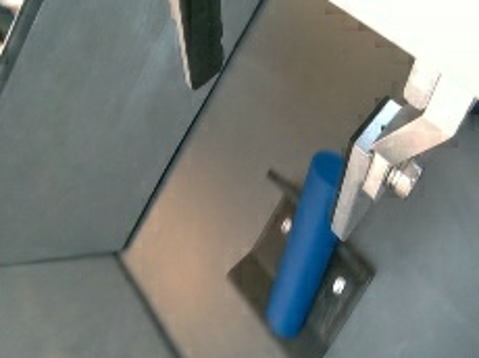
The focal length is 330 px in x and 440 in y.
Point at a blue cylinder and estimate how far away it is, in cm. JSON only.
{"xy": [311, 244], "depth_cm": 27.1}
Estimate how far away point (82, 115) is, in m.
0.415
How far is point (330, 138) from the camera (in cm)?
37.2
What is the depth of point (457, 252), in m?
0.312
